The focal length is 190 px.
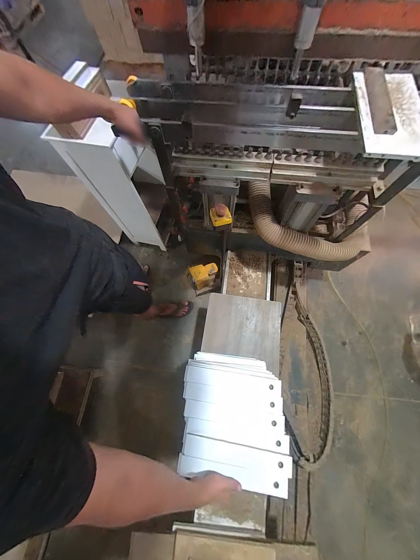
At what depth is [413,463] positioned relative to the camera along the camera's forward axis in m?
1.06

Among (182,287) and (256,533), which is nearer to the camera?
(256,533)

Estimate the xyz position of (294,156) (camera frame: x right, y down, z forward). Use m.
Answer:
(0.281, -0.413, 0.638)

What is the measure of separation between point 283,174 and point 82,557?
6.362 ft

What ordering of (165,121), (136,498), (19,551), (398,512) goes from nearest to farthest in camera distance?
(136,498) < (165,121) < (19,551) < (398,512)

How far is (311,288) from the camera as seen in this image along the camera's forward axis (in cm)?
143.7

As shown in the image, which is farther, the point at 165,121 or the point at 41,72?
the point at 165,121

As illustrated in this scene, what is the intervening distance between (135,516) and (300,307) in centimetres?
116.1

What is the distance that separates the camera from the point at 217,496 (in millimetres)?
452

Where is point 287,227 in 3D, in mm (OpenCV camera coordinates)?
(356, -240, 876)

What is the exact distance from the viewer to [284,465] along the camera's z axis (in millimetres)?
514

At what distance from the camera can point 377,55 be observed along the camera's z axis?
522mm

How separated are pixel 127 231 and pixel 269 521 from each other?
6.326 feet

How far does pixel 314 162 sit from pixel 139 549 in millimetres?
1507

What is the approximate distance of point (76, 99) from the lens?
397 mm

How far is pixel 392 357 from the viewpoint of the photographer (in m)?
1.20

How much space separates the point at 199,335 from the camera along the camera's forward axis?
51.90 inches

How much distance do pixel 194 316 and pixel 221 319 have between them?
1.180 ft

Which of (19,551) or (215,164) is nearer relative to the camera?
(215,164)

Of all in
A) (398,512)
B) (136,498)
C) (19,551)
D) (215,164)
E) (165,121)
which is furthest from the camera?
(398,512)

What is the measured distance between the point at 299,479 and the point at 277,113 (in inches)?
65.12

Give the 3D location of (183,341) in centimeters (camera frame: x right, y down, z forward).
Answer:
(-18.2, 42.6, 132.8)

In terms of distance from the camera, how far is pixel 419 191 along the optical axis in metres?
1.52
